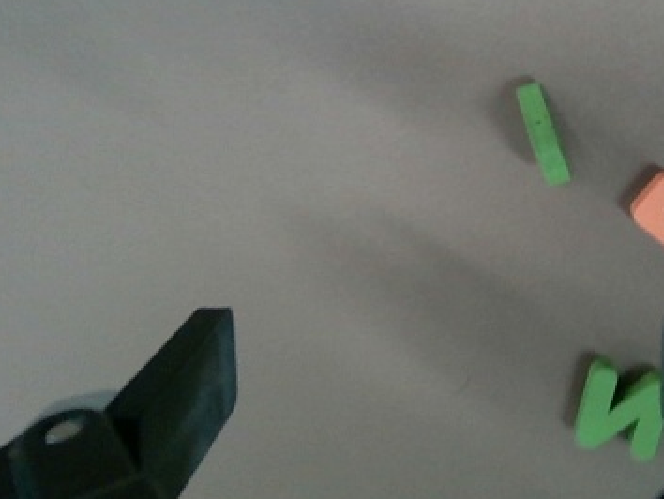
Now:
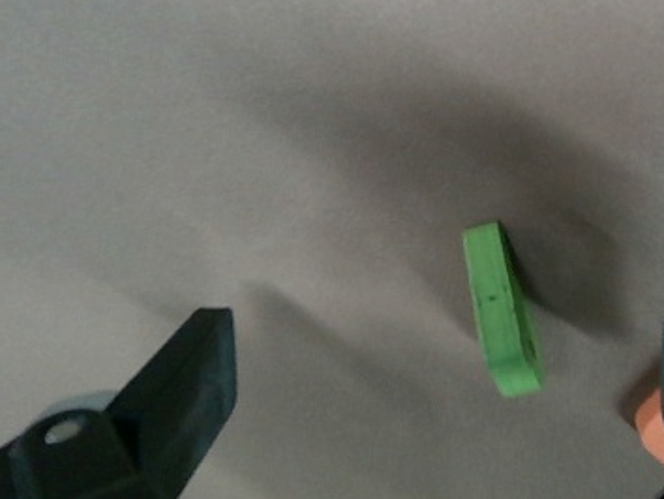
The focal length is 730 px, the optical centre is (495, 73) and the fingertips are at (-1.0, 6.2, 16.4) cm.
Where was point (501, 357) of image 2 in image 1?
[545, 154]
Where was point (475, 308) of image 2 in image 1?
[527, 128]
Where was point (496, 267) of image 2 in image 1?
[539, 106]
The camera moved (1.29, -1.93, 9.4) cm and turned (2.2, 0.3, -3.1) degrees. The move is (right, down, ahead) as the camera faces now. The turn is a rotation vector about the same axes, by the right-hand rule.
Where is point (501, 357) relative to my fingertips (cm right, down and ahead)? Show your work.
Match in image 1: (545, 154)
Lens distortion: small
Without the rotation = (545, 154) rotated by (-2.2, -0.3, 3.1) degrees = (536, 185)
Disparity in y = 185 - 357 = -172 px
Pixels from centre = 185 - 73 = 112 px
Depth = (focal length * move down - pixels from centre * move ahead) / disparity = (730 * (-1.93) - 112 * 9.4) / (-172) = (-1408.9 - 1052.8) / (-172) = -2461.7 / (-172) = 14.3 cm
Right of the camera = (x - centre x) * depth / focal length = (501 - 495) * 14.3 / 730 = 0.1 cm
Down from the camera = (y - centre y) * depth / focal length = (357 - 73) * 14.3 / 730 = 5.6 cm
From the fingertips = (right, down, depth) - fingertips = (0.1, 5.6, 14.3) - (-1.0, 6.2, 16.4) = (1.1, -0.6, -2.1) cm
Is that point where the fingertips would close? yes
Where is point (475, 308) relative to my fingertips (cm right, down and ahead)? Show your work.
Match in image 1: (527, 128)
Lens distortion: small
Without the rotation = (527, 128) rotated by (-2.2, -0.3, 3.1) degrees = (519, 158)
Disparity in y = 158 - 308 = -150 px
Pixels from centre = 158 - 73 = 85 px
Depth = (focal length * move down - pixels from centre * move ahead) / disparity = (730 * (-1.93) - 85 * 9.4) / (-150) = (-1408.9 - 799) / (-150) = -2207.9 / (-150) = 14.7 cm
Right of the camera = (x - centre x) * depth / focal length = (475 - 495) * 14.7 / 730 = -0.4 cm
Down from the camera = (y - centre y) * depth / focal length = (308 - 73) * 14.7 / 730 = 4.7 cm
From the fingertips = (right, down, depth) - fingertips = (-0.4, 4.7, 14.7) - (-1.0, 6.2, 16.4) = (0.6, -1.5, -1.7) cm
Is that point where the fingertips would close? maybe
